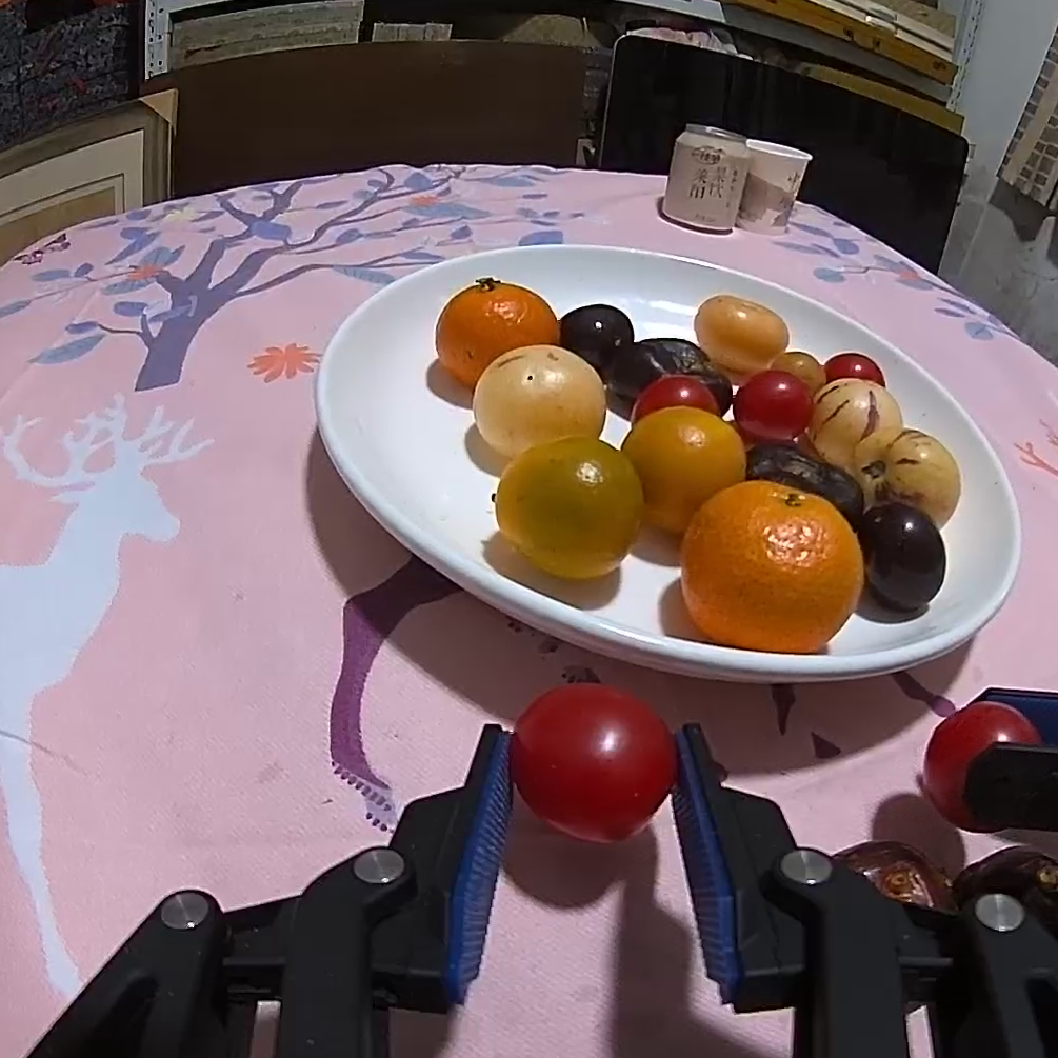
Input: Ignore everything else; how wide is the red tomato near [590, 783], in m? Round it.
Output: 0.03 m.
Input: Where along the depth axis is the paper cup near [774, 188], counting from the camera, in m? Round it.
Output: 0.48 m.
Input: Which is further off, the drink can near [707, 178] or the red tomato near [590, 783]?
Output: The drink can.
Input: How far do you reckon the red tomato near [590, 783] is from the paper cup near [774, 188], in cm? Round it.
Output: 56 cm.
